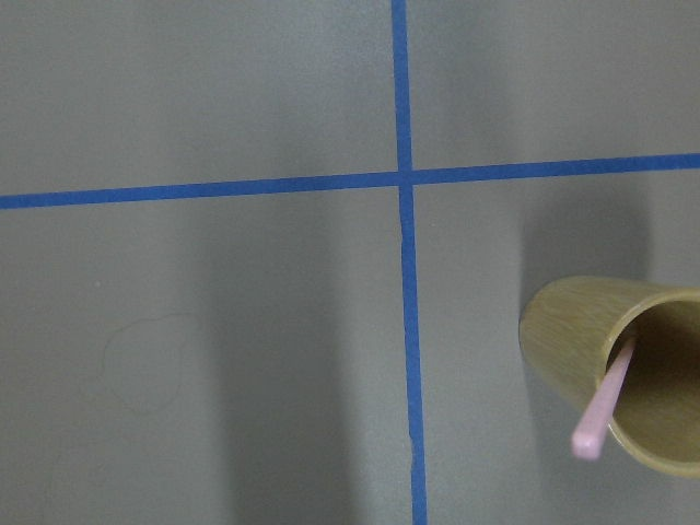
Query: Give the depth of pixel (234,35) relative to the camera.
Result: 35.9 centimetres
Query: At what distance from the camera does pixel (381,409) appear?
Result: 35.4 centimetres
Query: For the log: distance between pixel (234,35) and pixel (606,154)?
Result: 27.0 centimetres
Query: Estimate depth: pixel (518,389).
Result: 34.6 centimetres
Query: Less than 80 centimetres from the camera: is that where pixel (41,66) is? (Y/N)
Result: Y
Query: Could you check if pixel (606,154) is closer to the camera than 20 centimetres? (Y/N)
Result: N
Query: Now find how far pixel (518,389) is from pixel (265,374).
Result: 17.7 centimetres
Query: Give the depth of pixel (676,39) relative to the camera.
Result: 33.4 centimetres
